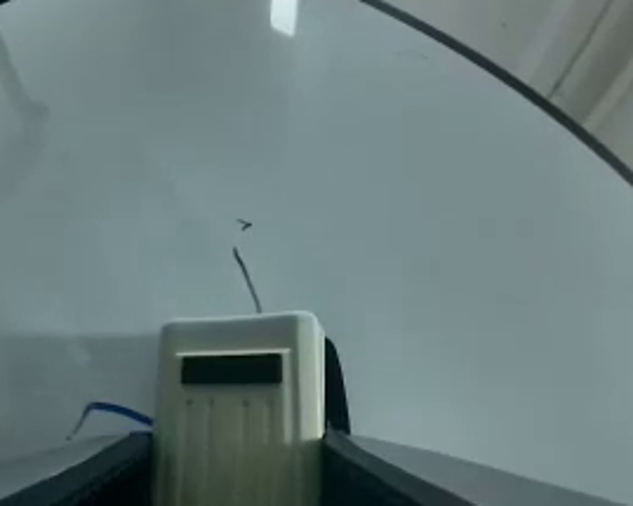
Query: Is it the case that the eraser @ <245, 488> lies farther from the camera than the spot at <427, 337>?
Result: No
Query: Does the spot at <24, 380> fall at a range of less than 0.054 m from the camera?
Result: No
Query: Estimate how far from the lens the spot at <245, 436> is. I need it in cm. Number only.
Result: 9.2
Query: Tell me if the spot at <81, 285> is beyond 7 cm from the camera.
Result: Yes
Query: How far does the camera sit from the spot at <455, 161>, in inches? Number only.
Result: 8.6
